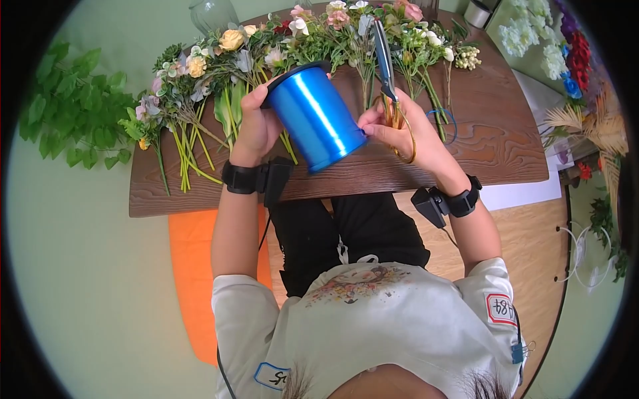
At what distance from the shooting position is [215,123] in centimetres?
39.7

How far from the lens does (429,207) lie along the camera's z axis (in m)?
0.25

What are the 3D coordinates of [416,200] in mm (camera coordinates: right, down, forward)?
(129, -5, 258)

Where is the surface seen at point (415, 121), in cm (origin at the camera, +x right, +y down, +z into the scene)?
(10.1, -8.9, 19.1)

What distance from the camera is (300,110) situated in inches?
7.37

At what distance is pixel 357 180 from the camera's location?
33.6 centimetres

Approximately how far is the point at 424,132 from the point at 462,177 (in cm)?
7.9

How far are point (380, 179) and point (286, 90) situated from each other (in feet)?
0.70

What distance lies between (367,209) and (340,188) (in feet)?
0.61

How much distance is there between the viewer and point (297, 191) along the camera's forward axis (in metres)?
0.34

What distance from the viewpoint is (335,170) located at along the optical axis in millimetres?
342

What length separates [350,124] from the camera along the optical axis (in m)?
0.20

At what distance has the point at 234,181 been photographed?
0.24 m

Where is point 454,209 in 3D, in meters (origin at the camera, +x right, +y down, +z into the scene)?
(0.174, 0.007, 0.228)

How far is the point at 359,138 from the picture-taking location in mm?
202

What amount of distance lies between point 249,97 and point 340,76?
10.73 inches

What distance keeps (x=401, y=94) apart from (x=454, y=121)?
212mm

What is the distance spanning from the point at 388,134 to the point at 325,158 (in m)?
0.08
